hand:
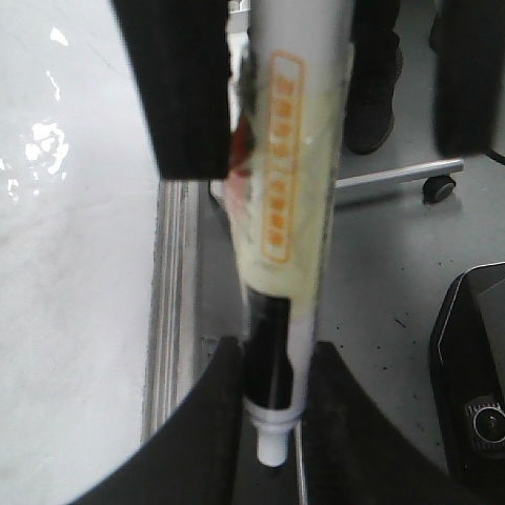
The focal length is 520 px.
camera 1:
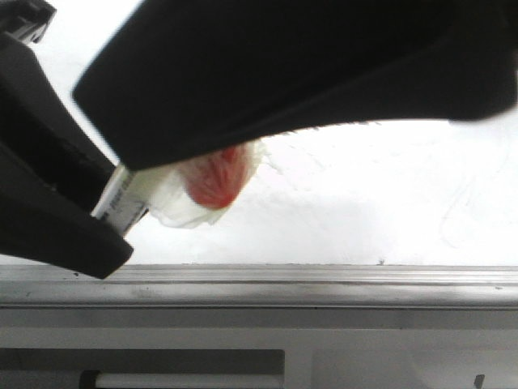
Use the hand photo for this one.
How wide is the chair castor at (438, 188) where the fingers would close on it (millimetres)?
67mm
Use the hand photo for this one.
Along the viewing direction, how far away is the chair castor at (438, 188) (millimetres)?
1070mm
